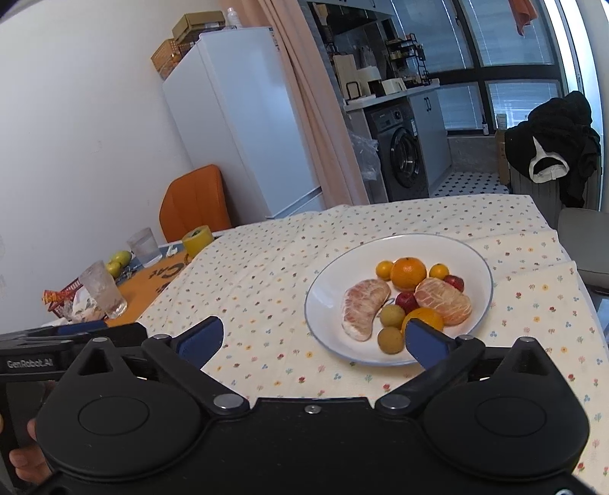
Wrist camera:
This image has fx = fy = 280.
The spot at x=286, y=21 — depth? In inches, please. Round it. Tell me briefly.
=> The spot at x=286, y=21 lies at roughly 40 in from the camera.
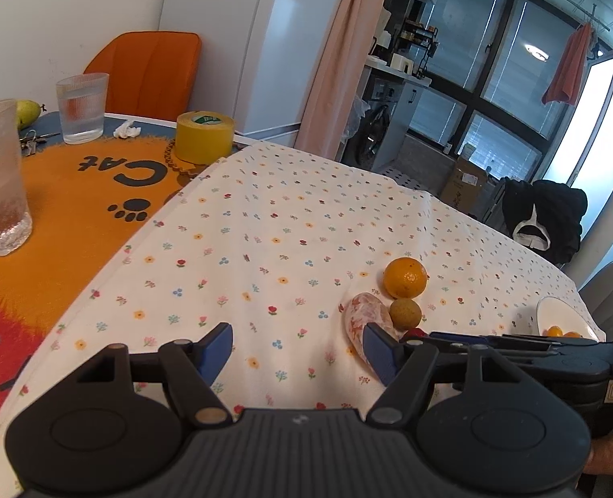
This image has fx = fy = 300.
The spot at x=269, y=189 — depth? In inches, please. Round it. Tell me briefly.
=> The spot at x=269, y=189 lies at roughly 13 in from the camera.
